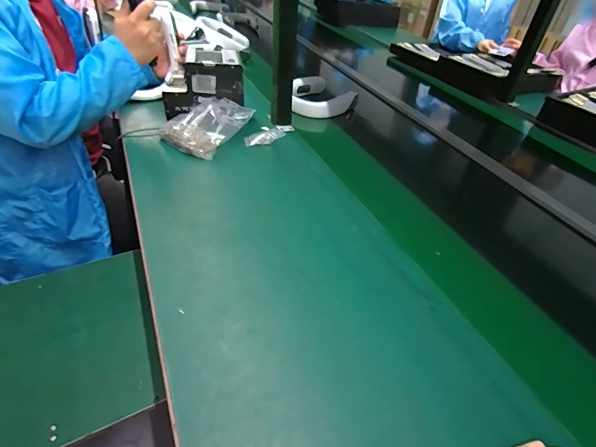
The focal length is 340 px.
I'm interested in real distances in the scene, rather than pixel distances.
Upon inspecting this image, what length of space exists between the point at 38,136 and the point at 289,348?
0.635 meters

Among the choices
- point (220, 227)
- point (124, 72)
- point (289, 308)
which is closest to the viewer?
point (289, 308)

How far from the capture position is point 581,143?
1.038 m

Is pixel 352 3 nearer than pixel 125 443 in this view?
No

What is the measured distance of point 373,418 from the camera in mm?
373

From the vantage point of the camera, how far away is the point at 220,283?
49.5 centimetres

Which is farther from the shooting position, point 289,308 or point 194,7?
point 194,7

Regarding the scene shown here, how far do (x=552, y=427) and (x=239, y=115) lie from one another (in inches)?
29.70

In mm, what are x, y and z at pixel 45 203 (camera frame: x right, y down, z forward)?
(-574, -46, 831)

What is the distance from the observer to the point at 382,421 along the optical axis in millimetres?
371

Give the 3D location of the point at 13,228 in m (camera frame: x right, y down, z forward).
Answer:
(-0.655, 0.012, 0.848)

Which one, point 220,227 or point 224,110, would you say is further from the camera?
point 224,110

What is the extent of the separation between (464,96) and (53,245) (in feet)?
4.843

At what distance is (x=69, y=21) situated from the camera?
92.1 centimetres

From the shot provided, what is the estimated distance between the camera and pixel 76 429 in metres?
0.587

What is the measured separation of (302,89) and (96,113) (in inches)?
22.95

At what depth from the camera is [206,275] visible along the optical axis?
505mm

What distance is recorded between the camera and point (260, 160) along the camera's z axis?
76.5 centimetres

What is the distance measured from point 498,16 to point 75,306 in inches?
86.14

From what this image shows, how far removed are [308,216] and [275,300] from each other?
197mm

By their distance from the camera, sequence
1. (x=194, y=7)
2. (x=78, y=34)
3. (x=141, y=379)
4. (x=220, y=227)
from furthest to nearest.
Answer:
(x=194, y=7) → (x=78, y=34) → (x=141, y=379) → (x=220, y=227)

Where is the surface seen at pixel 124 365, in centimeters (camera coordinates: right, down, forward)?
(-31.7, 26.1, 65.6)

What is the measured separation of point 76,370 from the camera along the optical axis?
0.653 m
